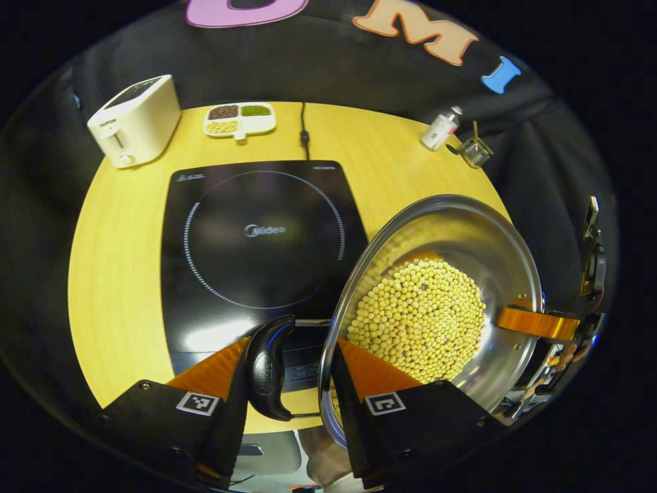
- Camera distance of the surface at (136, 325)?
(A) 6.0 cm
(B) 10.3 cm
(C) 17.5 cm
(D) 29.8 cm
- (C) 17.5 cm
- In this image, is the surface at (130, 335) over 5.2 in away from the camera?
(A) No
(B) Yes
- (B) Yes
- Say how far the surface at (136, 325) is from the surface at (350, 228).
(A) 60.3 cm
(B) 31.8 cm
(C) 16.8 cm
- (B) 31.8 cm
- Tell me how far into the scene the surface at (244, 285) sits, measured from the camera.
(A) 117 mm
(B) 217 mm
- (B) 217 mm
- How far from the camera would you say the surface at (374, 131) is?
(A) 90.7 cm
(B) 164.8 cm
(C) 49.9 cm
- (C) 49.9 cm
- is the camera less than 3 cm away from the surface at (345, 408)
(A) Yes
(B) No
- (B) No
